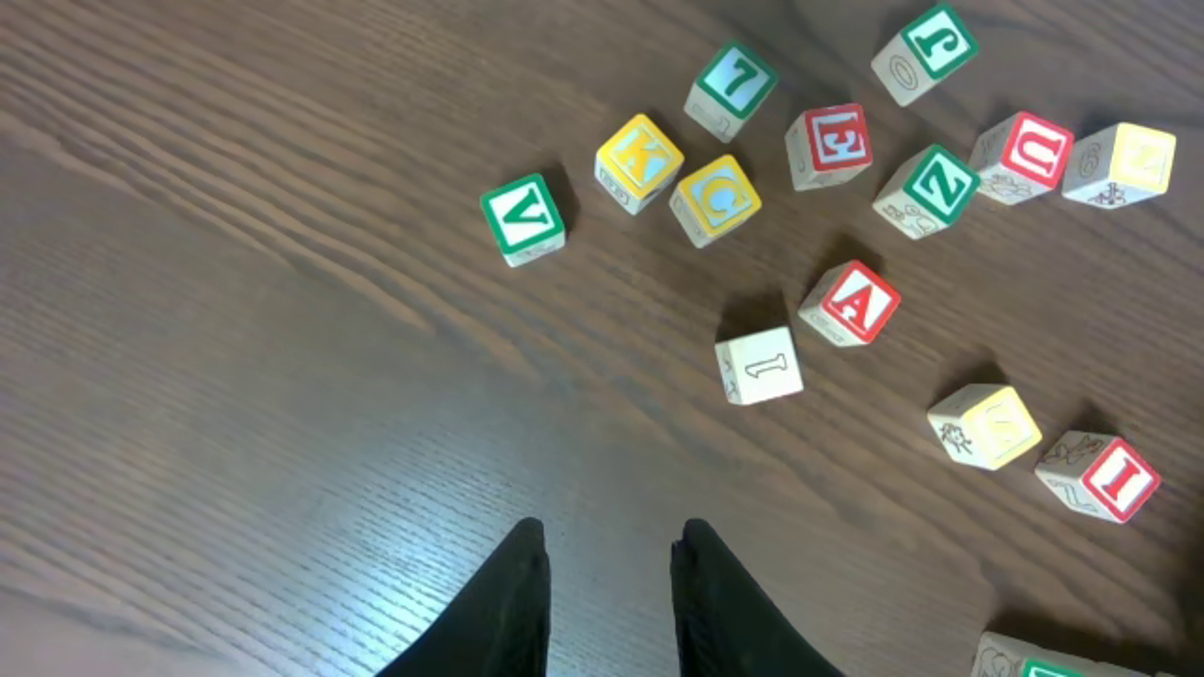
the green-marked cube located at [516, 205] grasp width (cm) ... 3.0
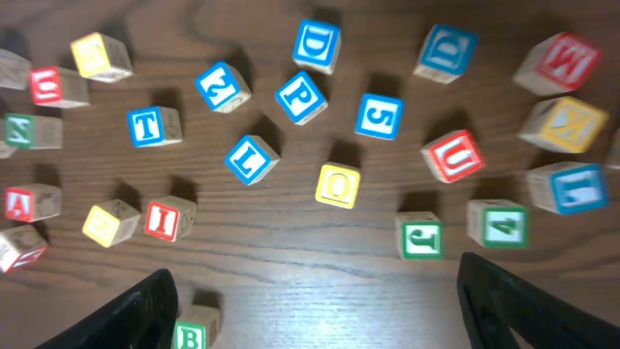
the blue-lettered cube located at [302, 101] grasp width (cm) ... 3.1
